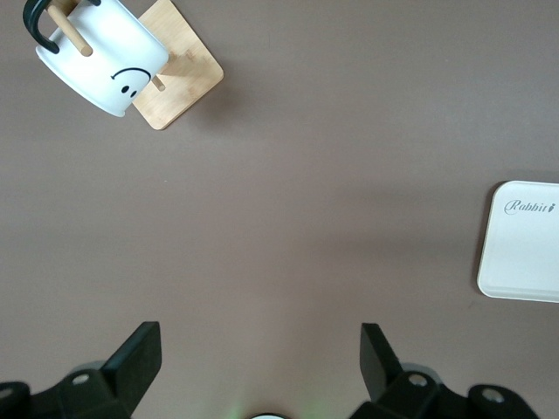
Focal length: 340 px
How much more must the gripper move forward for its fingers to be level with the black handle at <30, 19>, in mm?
136 mm
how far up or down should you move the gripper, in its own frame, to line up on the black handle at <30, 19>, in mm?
up 213 mm
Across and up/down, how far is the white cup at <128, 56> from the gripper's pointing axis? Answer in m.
left 0.138 m and up 0.199 m
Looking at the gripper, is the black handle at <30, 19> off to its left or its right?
left
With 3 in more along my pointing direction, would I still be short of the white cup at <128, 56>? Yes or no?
yes
